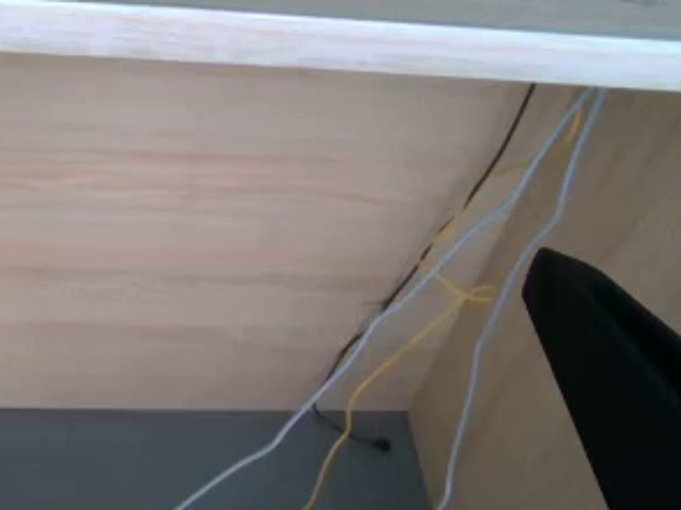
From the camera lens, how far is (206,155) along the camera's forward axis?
89.3 cm

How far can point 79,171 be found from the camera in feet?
2.856

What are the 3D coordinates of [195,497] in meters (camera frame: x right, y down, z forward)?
(-0.218, 0.368, 1.130)

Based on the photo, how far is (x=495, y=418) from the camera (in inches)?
41.65

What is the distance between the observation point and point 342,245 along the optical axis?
3.389ft

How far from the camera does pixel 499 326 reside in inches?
41.39

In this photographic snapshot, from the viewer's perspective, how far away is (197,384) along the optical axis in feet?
3.882

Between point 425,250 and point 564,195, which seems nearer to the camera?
point 564,195

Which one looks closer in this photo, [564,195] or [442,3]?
[442,3]

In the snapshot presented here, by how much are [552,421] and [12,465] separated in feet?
2.500

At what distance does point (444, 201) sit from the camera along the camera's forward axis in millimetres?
1014

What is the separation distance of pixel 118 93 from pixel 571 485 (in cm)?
66.2

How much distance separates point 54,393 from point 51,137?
1.576 feet

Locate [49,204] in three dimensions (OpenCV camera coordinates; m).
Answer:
(-0.349, -0.062, 0.890)

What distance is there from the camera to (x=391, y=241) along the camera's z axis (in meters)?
1.043

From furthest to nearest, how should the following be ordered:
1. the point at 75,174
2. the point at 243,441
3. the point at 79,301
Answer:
the point at 243,441 → the point at 79,301 → the point at 75,174

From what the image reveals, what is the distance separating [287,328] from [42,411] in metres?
0.417

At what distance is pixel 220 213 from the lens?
0.955 m

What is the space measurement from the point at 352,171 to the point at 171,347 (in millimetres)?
383

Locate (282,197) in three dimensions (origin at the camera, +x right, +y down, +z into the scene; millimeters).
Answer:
(-73, -70, 957)

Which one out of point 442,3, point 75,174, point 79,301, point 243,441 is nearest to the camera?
point 442,3

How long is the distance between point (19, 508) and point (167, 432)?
0.253 meters

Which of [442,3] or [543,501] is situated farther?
[543,501]
